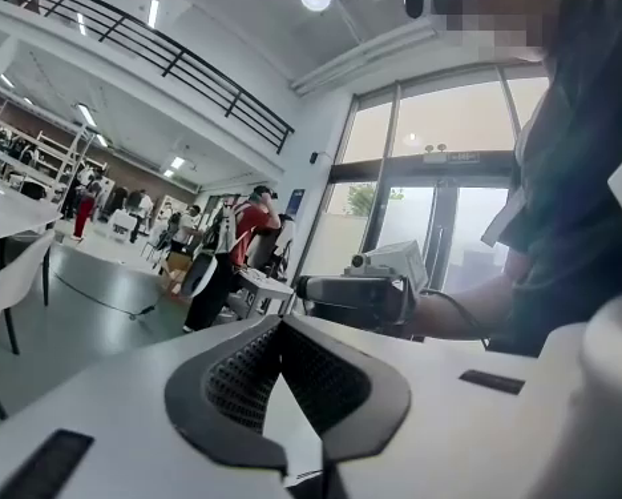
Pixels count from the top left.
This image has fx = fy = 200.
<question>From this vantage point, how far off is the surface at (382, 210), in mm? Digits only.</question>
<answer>2484</answer>
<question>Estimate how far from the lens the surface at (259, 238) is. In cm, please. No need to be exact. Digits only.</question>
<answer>279</answer>
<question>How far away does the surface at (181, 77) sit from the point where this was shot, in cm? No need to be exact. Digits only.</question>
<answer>210</answer>
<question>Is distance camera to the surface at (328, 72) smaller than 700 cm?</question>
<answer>yes</answer>
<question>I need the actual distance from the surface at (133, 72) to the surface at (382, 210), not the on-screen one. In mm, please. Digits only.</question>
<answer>3911</answer>
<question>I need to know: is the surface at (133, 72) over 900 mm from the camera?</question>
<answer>yes</answer>
